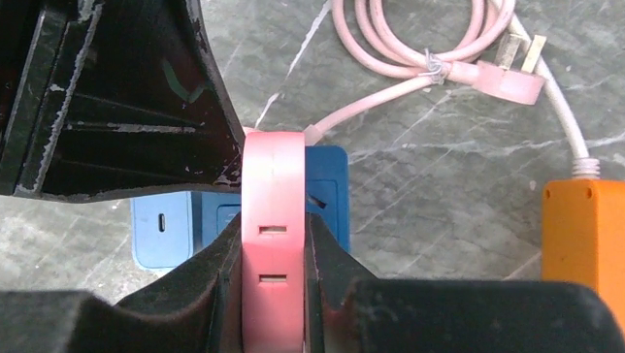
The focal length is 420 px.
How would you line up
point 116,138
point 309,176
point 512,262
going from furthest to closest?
point 512,262
point 309,176
point 116,138

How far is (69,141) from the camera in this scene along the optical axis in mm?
112

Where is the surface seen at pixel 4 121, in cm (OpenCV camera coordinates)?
(-7.2, -1.3, 9.5)

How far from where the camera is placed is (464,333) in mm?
32

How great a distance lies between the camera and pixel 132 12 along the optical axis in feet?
0.338

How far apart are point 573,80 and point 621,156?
5.3 centimetres

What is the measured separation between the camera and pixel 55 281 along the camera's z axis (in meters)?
0.253

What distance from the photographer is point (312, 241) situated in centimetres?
11.1

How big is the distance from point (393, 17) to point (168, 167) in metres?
0.184

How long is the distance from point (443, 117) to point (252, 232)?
18.5 centimetres

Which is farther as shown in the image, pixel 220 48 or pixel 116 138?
pixel 220 48

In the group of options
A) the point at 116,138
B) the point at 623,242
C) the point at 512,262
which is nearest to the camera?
the point at 116,138

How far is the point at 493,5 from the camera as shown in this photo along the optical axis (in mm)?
257

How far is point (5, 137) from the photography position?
0.311 feet

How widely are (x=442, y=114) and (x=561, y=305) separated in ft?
0.777

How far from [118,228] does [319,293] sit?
21.2cm

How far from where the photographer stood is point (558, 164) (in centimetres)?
25.6

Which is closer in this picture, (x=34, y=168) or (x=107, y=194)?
(x=34, y=168)

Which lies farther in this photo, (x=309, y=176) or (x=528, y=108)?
(x=528, y=108)

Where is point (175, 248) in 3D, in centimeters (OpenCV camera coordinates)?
(-6.0, 3.1, 18.1)

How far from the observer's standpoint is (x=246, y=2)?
10.34 inches

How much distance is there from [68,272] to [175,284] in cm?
21.4

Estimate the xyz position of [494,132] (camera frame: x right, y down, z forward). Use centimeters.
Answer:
(11.0, -2.7, 25.7)
